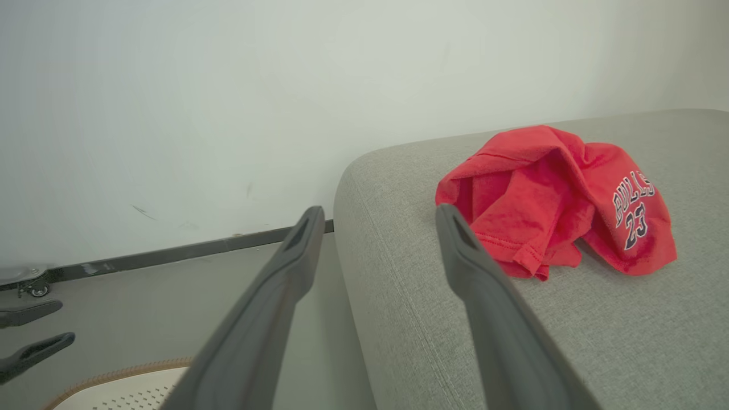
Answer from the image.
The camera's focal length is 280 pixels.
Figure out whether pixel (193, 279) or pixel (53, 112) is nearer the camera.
Pixel (53, 112).

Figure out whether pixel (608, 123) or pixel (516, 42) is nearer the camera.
Pixel (608, 123).

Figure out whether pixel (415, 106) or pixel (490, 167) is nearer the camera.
Pixel (490, 167).

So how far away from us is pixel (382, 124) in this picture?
720 millimetres.

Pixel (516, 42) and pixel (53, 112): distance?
1027 millimetres.

